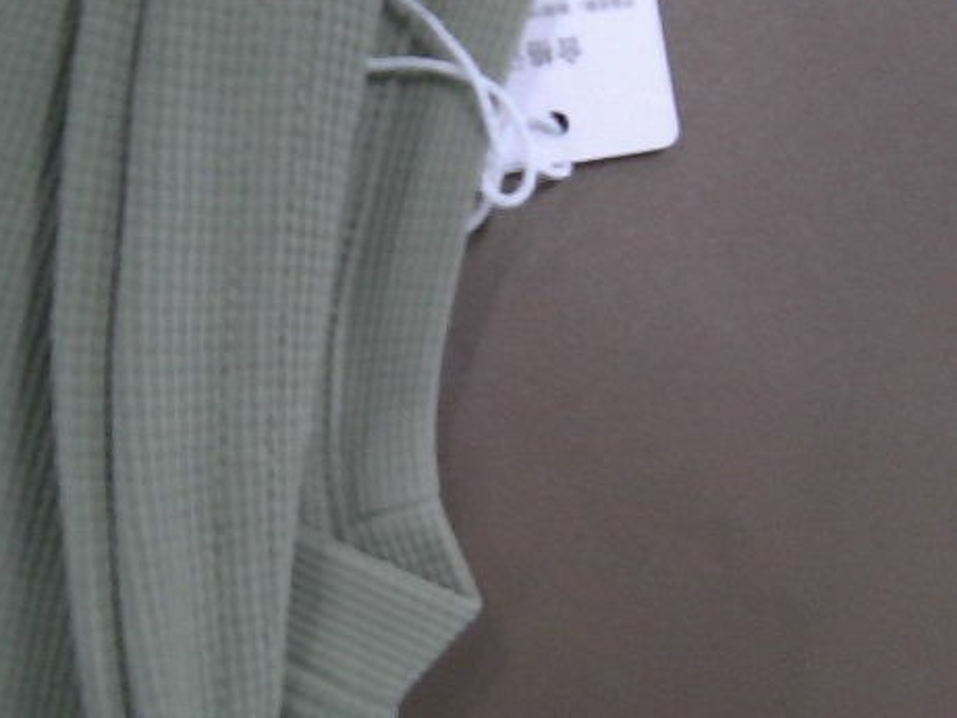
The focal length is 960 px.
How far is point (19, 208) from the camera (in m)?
0.132
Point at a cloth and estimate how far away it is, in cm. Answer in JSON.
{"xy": [111, 561], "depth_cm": 13.0}
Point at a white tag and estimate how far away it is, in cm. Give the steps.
Pixel: (590, 73)
Edge pixels: (513, 61), (660, 35)
Apparent size = √((660 − 513)² + (61 − 35)²) = 149 px
Real size ≈ 2.5 cm
Depth = focal length × real size / apparent size = 960 × 2.5 / 149 = 16.1 cm
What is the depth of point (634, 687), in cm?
15.8
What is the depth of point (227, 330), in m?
0.133
